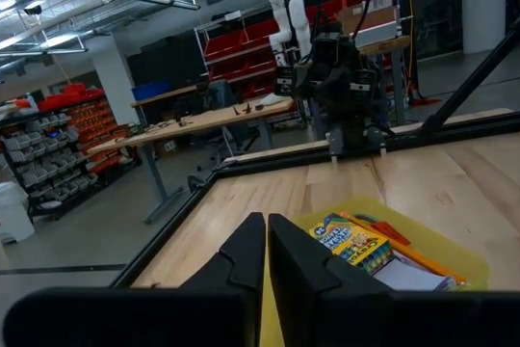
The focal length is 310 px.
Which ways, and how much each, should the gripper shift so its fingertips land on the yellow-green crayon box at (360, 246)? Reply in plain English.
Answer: The three-part move needed to put the fingertips on the yellow-green crayon box at (360, 246) is 5.0 in right, 5.7 in down and 8.5 in forward.
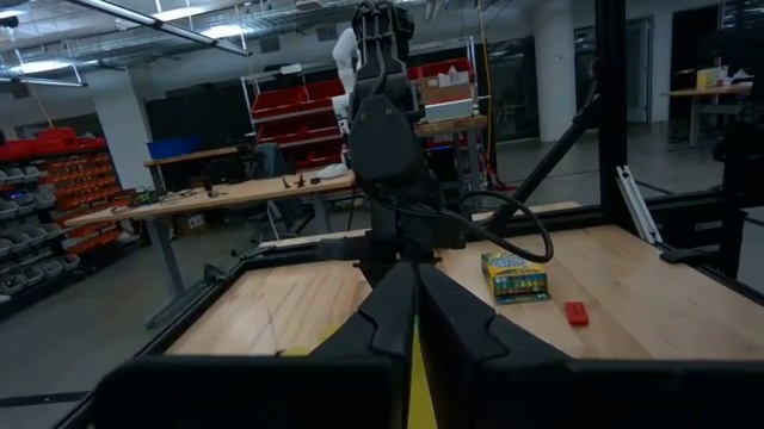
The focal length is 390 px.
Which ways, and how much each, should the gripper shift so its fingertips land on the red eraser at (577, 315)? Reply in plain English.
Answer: The three-part move needed to put the fingertips on the red eraser at (577, 315) is 8.5 in right, 8.1 in down and 11.4 in forward.
